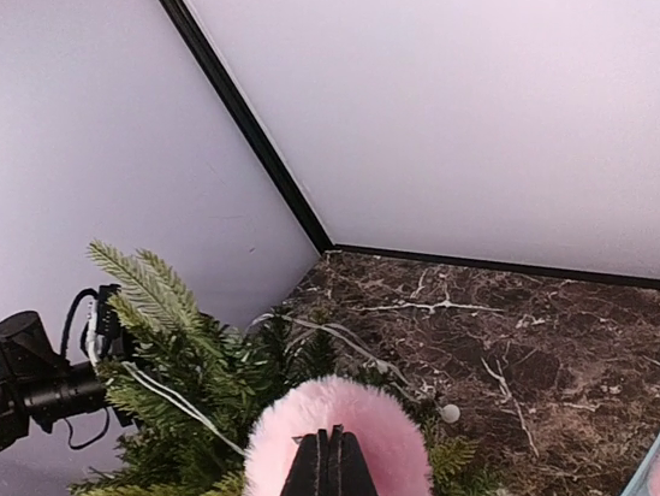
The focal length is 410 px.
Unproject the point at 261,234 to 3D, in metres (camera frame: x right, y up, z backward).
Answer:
(-0.148, 0.030, -0.885)

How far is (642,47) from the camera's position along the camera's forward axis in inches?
12.29

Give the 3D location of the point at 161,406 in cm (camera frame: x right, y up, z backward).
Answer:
(-8.7, -8.2, -19.1)

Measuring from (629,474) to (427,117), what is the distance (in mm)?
537

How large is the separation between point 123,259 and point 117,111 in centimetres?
52.5

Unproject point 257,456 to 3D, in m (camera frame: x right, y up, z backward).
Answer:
(-0.021, -0.060, -0.108)

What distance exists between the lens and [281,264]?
36.61 inches

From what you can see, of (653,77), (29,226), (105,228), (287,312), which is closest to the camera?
(653,77)

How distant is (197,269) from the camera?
78.4 cm

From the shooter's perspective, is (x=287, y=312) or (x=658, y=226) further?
(x=287, y=312)

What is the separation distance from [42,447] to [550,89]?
981 mm

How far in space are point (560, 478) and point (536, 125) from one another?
427 mm

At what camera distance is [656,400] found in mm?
357

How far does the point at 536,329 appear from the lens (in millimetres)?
528

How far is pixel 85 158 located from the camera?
612 millimetres

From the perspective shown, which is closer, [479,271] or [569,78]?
[569,78]

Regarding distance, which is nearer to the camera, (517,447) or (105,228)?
(517,447)

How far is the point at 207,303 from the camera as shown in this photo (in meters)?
0.804

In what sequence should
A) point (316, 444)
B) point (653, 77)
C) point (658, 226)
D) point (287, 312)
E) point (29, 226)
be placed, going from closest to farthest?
point (316, 444) → point (653, 77) → point (658, 226) → point (29, 226) → point (287, 312)

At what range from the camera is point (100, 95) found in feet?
2.017

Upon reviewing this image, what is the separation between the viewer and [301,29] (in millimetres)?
582

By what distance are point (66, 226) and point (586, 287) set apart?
836 mm

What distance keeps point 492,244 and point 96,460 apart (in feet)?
2.781
